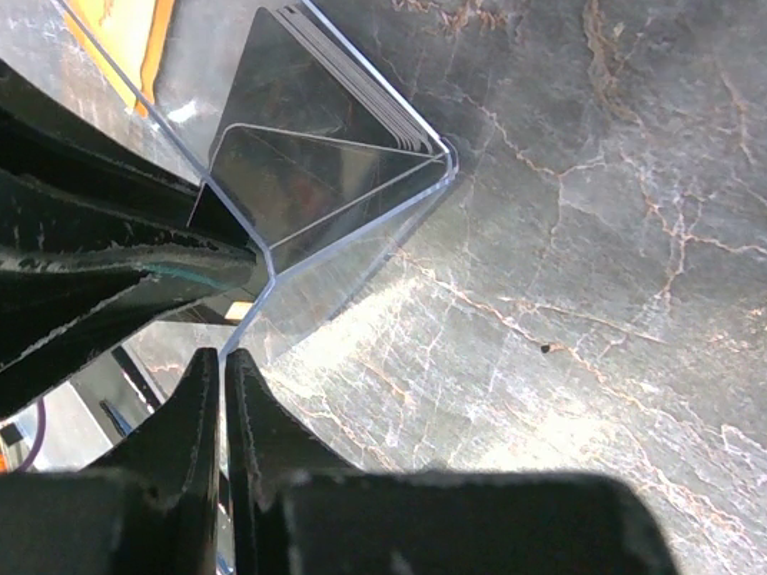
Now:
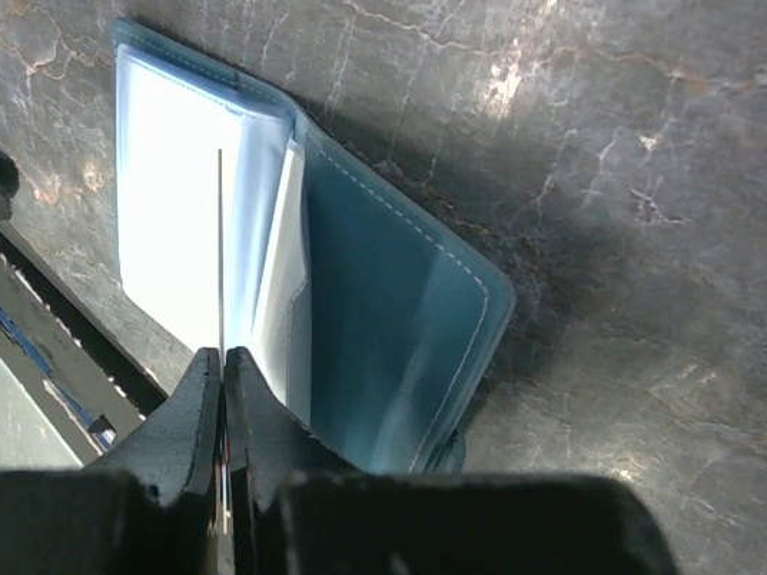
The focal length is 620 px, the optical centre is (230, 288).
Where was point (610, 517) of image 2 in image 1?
on the gripper
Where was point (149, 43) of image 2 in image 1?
hidden
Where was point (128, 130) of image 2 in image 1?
hidden
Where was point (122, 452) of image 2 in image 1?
on the gripper
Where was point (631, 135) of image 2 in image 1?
out of view
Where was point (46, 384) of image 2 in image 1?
hidden
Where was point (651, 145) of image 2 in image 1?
out of view
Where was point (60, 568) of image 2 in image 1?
on the gripper
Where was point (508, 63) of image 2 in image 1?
out of view
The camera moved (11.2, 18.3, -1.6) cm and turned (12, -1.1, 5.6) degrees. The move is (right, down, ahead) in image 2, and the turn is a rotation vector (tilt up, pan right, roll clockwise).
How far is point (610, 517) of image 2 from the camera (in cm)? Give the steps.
In image 1: it moves with the camera, so can't triangulate
Estimated depth ≈ 3.2 cm
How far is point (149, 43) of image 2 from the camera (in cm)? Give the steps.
In image 1: hidden, so can't triangulate
Estimated depth ≈ 19.5 cm
